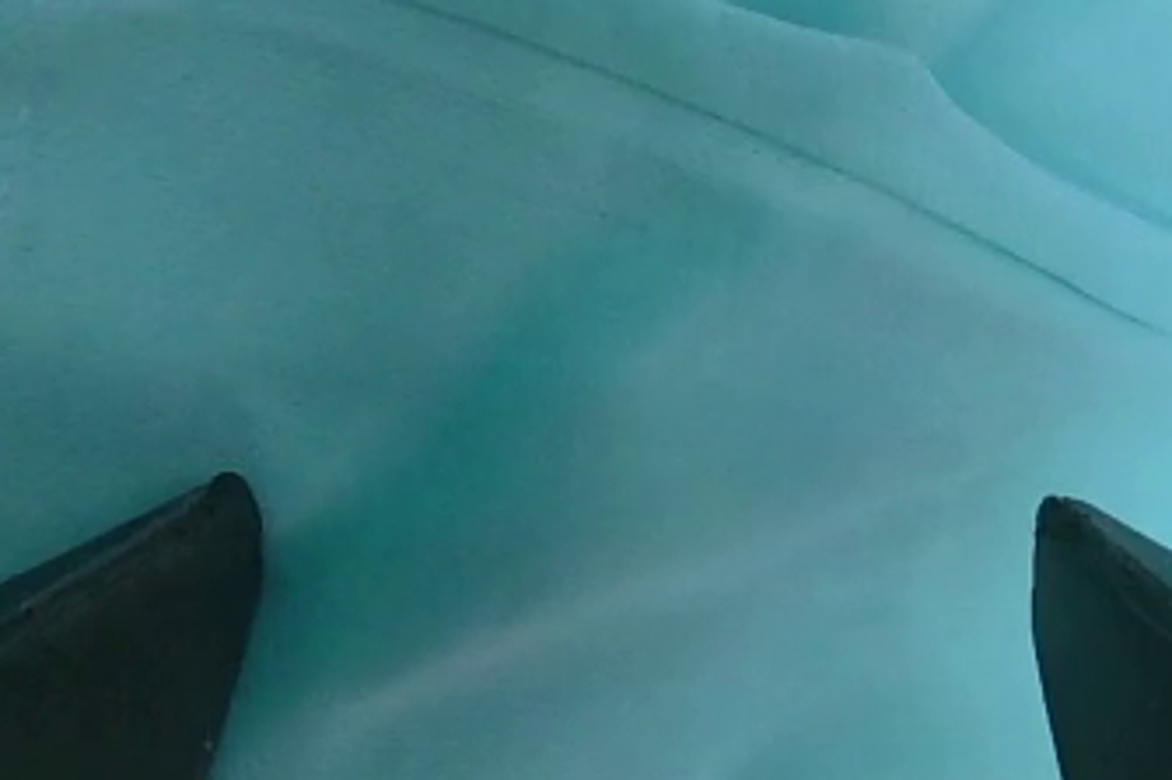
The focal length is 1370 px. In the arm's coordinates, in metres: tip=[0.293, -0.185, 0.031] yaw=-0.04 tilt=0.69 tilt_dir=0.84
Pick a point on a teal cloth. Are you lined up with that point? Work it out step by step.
Teal cloth: pixel (687, 61)
Going straight down, the gripper lands at: (572, 460)
Error right in the picture ≈ 0.014 m
Error up in the picture ≈ 0.047 m
Picture right, in the arm's axes = (cos(yaw), sin(yaw)) = (cos(-0.04), sin(-0.04)) = (0.999, -0.040)
Picture up, in the arm's axes = (-sin(yaw), cos(yaw)) = (0.040, 0.999)
Move = error right × picture right + error up × picture up = 0.014 × (0.999, -0.040) + 0.047 × (0.040, 0.999) = (0.016, 0.046) m
New position = tip + move = (0.293, -0.185) + (0.016, 0.046) = (0.309, -0.139) m
Length of the move = √(0.016² + 0.046²) = 0.049 m
Lined up (within 0.02 m)? 0.049 ≥ 0.02, so no
